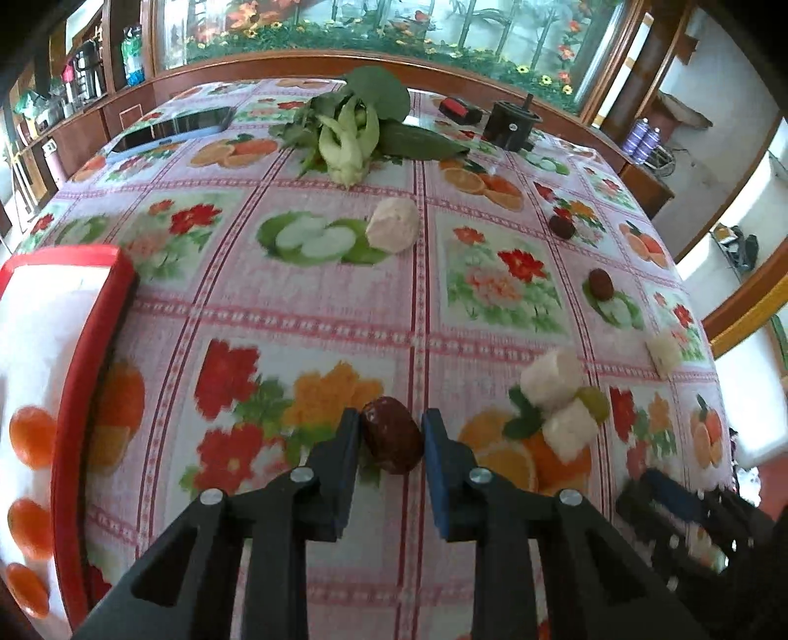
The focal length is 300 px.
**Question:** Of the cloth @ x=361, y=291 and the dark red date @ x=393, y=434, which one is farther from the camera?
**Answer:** cloth

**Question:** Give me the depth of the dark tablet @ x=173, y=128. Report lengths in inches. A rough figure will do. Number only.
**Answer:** 9

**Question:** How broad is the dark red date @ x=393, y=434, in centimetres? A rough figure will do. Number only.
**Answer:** 2

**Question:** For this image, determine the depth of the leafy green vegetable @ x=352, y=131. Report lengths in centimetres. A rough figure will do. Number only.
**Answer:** 20

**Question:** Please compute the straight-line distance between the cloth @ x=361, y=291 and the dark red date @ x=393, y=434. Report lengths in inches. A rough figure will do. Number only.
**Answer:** 3

